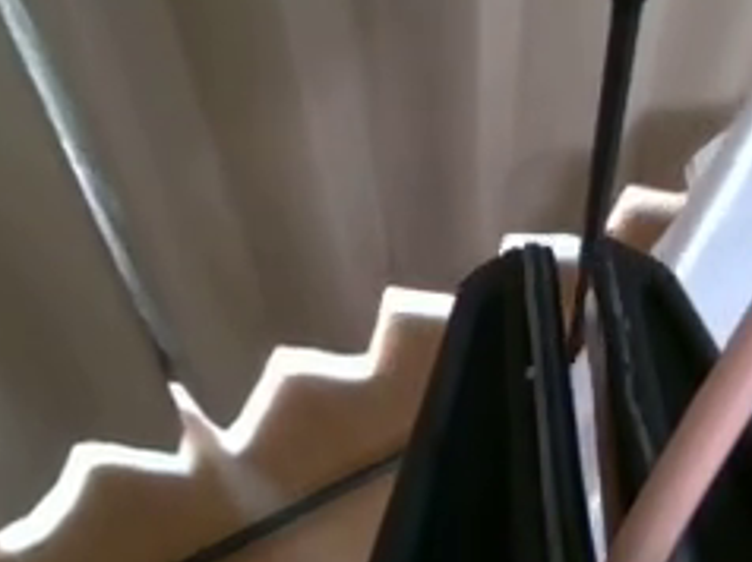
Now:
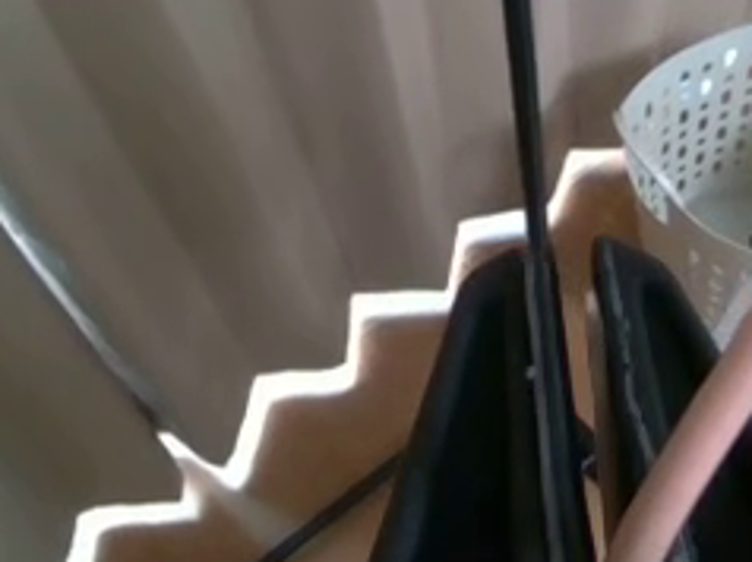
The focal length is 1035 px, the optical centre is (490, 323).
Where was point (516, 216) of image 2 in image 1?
[566, 237]
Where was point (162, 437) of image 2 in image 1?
[172, 386]
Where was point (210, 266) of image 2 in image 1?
[256, 229]
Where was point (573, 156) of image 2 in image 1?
[632, 190]
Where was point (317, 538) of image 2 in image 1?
[305, 518]
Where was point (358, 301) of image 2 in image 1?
[392, 294]
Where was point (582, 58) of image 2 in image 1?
[662, 100]
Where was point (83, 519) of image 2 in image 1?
[77, 450]
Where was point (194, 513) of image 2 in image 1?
[187, 468]
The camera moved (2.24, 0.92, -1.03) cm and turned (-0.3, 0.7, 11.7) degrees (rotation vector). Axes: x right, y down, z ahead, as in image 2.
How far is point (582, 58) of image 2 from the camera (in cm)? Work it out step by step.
Match in image 1: (662, 100)
Lens distortion: small
Corrected for the turn = (662, 100) rotated by (0.3, -0.7, -11.7) degrees = (600, 66)
Disparity in x = 600 - 582 = 18 px
Pixels from centre = 600 - 490 = 110 px
Depth = (focal length · move right - pixels from centre · move ahead) / disparity = (1035 · 2.24 - 110 · (-1.03)) / 18 = (2318.4 - (-113.3)) / 18 = 2431.7 / 18 = 135.1 cm
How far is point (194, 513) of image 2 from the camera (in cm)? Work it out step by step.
Match in image 1: (187, 468)
Lens distortion: small
Corrected for the turn = (187, 468) rotated by (0.3, -0.7, -11.7) degrees = (209, 523)
Disparity in x = 209 - 194 = 15 px
Pixels from centre = 209 - 490 = -281 px
Depth = (focal length · move right - pixels from centre · move ahead) / disparity = (1035 · 2.24 - (-281) · (-1.03)) / 15 = (2318.4 - 289.43) / 15 = 2028.97 / 15 = 135.3 cm
